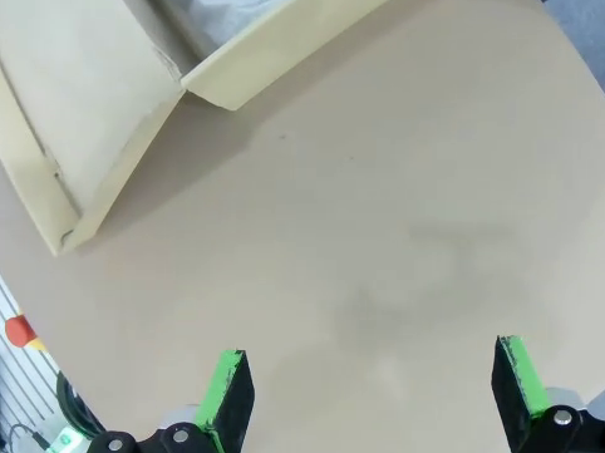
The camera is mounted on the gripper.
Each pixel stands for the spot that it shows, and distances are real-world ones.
distance from point <57, 29> to point <570, 74>?
Answer:
431 millimeters
distance from point <132, 397> to point <201, 128>?
Answer:
274 millimeters
distance from point <131, 60> to point <363, 442>?
Answer:
375 millimeters
